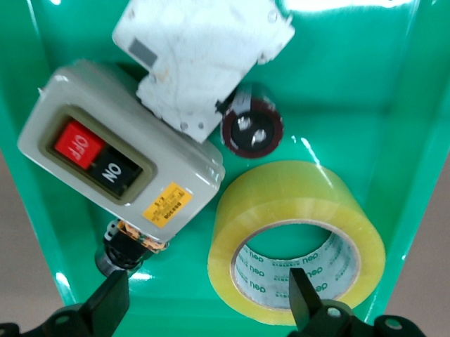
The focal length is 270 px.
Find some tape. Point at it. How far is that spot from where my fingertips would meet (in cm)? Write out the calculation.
Where the fingertips would meet: pixel (210, 274), depth ≈ 16.4 cm
Tape: pixel (296, 240), depth ≈ 22.1 cm
Ahead = object depth − fingertip depth = 22.1 − 16.4 = 5.7 cm
Right of the fingertips ≈ 6.7 cm
Down from the fingertips ≈ -0.6 cm
Total distance = √(ahead² + right² + down²) = √(5.7² + 6.7² + (-0.6)²) = 8.8 cm
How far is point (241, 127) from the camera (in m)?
0.128
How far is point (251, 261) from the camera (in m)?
0.217
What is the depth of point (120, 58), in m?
0.162
